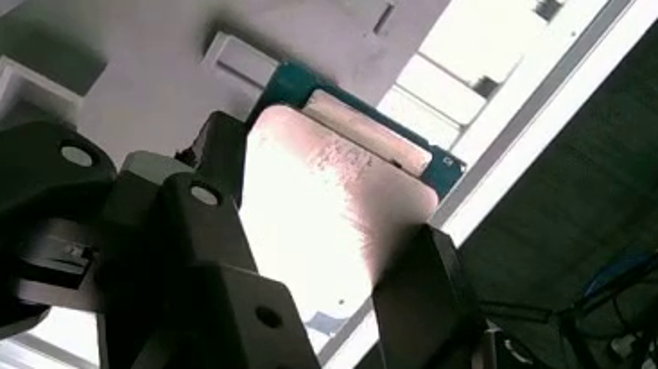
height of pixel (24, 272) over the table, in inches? 8.2
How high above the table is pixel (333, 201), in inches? 6.3
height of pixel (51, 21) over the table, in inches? 0.0
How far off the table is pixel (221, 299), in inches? 8.8
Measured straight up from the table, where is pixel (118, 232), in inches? 8.0
